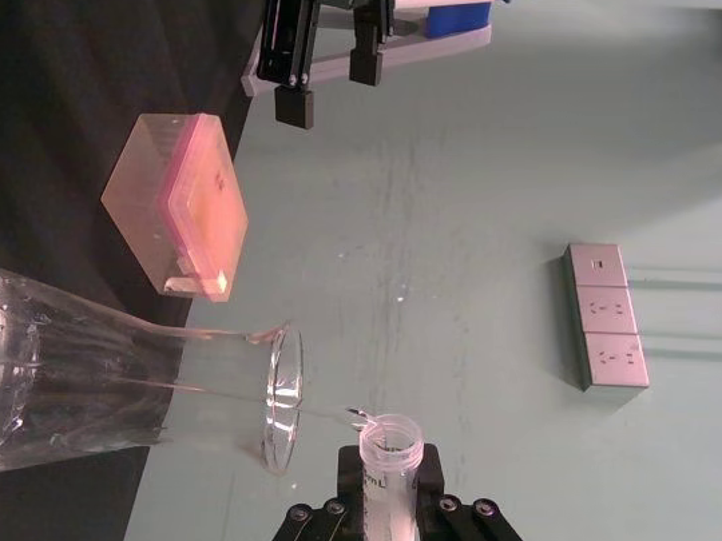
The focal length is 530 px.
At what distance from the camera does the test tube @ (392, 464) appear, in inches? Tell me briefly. 5.8in or so.
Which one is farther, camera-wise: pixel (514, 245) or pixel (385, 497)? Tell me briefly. Farther: pixel (514, 245)
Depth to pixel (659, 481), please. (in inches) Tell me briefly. Maybe 28.7in.
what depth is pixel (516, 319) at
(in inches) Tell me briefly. 34.0in.
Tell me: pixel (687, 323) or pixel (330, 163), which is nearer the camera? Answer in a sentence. It's pixel (687, 323).
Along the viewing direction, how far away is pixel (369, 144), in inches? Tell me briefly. Approximately 41.9in.
